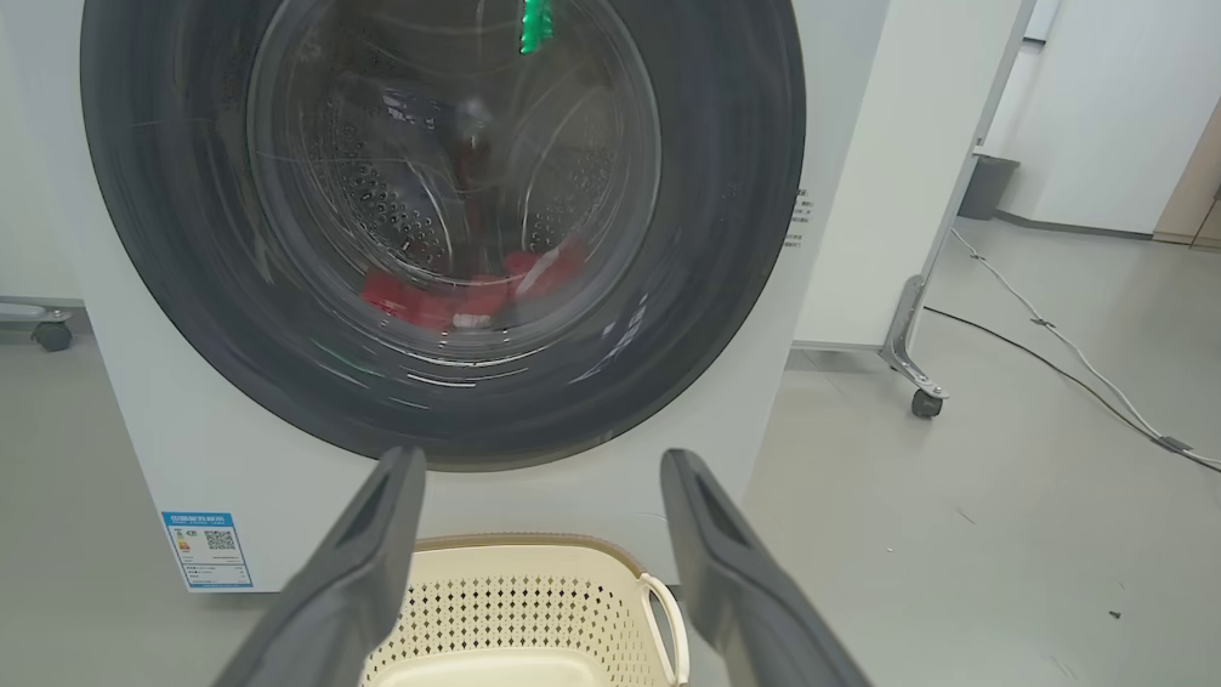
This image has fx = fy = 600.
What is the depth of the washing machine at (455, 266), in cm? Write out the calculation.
Real span ≈ 55.8 cm
Endpoints: (75, 266), (810, 266)
Span in the image = 810 - 75 = 735 px
Distance = focal length · real span / span in the image = 600 · 55.8 / 735 = 45.6 cm
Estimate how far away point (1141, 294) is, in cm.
188.1
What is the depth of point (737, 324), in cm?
44.8
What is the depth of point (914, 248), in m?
1.072
